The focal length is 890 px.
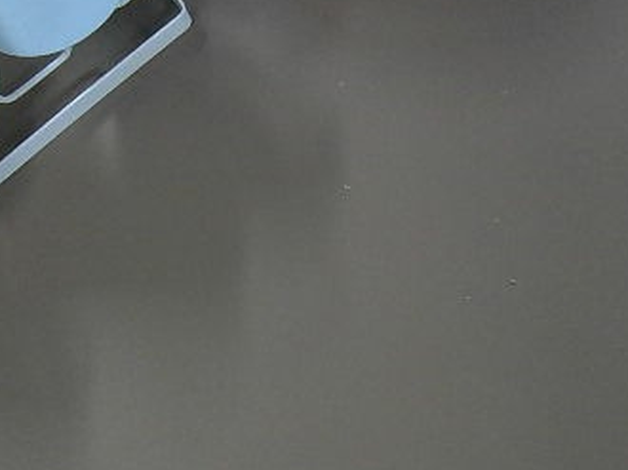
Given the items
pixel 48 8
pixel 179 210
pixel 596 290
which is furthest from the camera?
pixel 179 210

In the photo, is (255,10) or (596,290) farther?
(255,10)

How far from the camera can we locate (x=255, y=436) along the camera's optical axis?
0.403 metres

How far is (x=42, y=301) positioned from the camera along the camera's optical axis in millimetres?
427

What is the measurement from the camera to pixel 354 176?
1.402 ft

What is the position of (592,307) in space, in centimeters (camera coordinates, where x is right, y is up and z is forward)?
(12.8, -3.3, 40.3)

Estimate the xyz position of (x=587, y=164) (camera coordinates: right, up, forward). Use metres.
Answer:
(0.128, 0.033, 0.419)

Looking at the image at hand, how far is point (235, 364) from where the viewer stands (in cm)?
41.2

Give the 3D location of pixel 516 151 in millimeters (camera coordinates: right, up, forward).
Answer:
(96, 40, 423)

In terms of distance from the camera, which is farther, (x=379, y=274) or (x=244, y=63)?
(x=244, y=63)

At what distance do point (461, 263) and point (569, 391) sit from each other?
76 millimetres

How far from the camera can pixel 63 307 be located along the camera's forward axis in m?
0.425

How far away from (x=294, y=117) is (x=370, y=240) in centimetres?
7.2

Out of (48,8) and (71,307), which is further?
(71,307)

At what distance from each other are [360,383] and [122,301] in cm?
12.0

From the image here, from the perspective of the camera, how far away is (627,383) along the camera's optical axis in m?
0.394

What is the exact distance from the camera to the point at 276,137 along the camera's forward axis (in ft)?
1.427

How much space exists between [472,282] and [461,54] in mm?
113

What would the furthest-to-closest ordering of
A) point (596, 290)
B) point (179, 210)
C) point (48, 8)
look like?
1. point (179, 210)
2. point (596, 290)
3. point (48, 8)

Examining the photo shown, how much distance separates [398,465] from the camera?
0.395 m

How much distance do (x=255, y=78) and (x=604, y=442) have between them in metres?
0.238

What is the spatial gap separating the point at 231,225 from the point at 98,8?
0.391ft

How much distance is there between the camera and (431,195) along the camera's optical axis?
422mm
